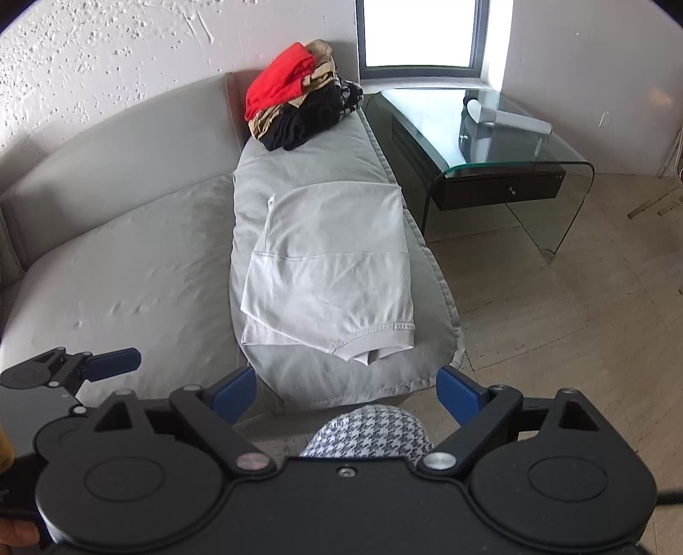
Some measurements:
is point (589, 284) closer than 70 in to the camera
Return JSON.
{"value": true}
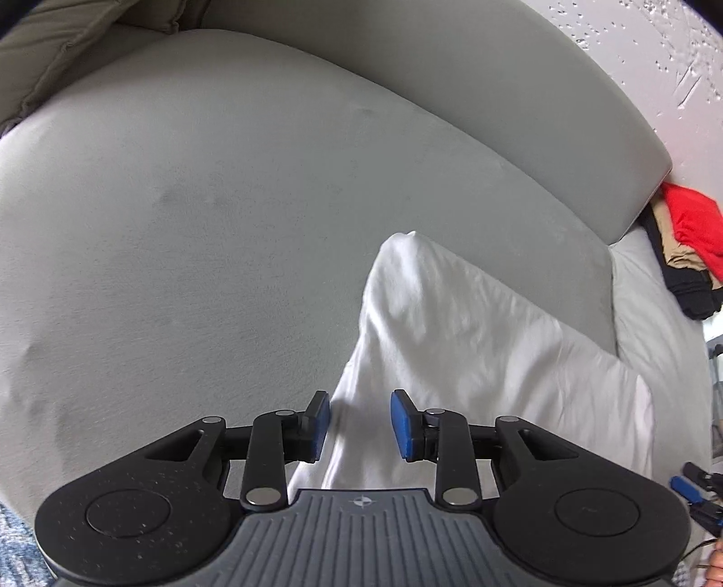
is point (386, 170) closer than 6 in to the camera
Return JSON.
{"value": false}
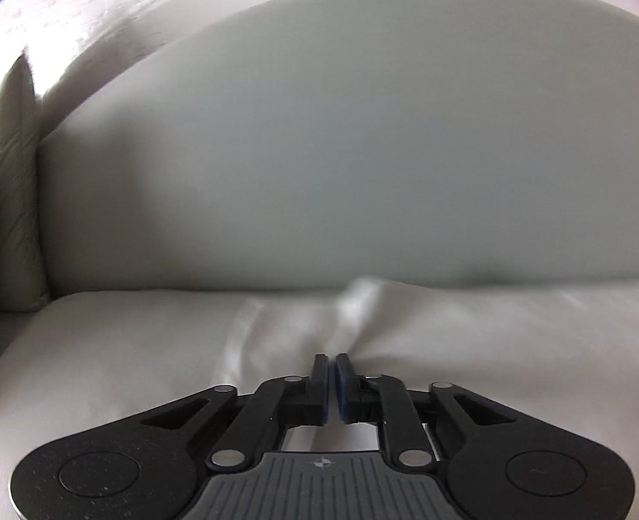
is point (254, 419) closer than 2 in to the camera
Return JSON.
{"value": false}
